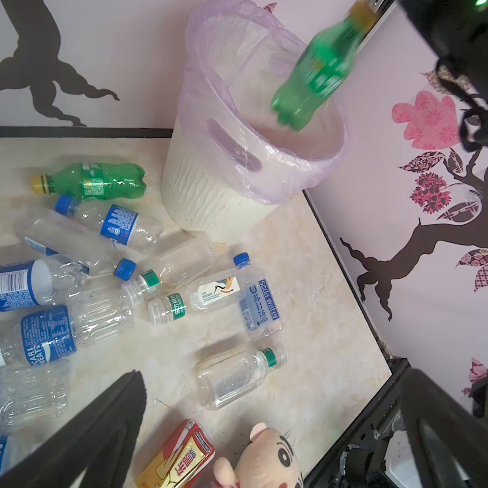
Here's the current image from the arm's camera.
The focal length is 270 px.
Input: Tell me if the green bottle near column 101, row 180 would slide into a 10 centimeters opening without touching the sides.
Output: Yes.
Input: How far does the green bottle near column 101, row 180 lie from the point of view of this shot, in cm? Leave out the unit.
Output: 45.5
